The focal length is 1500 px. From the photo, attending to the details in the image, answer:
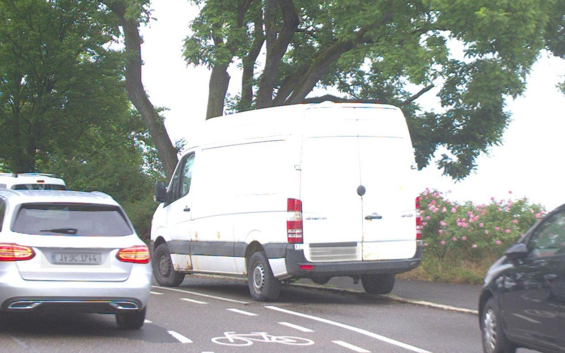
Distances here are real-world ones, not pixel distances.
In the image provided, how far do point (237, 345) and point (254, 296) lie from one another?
20.8 ft

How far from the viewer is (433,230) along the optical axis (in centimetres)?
2002

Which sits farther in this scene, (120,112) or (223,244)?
(120,112)

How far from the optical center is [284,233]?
19.8m

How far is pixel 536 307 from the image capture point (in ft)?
40.4

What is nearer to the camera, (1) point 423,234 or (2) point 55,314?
(2) point 55,314

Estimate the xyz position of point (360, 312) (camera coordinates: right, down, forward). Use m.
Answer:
(0.97, 1.67, 18.60)

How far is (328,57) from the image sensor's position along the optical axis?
110 feet

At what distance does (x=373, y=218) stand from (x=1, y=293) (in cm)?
658

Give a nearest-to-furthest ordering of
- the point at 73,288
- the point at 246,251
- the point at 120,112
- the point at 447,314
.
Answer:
the point at 73,288 < the point at 447,314 < the point at 246,251 < the point at 120,112

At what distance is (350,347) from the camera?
567 inches

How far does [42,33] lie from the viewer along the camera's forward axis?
36.4 metres

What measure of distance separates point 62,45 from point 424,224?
64.5ft

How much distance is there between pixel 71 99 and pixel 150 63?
519 centimetres

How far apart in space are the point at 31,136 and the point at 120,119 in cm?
315

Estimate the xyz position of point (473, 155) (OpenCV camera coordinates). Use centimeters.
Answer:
(416, -46, 3279)

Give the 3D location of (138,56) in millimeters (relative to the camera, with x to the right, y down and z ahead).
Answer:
(-3670, -3025, 38312)

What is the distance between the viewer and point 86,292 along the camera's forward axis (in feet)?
46.8

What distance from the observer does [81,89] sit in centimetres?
3821

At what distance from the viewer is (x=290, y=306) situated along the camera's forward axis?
1897 cm

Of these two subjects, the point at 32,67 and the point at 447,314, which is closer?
the point at 447,314

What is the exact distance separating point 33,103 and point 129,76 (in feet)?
8.73

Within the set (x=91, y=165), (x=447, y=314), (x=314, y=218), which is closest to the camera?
(x=447, y=314)
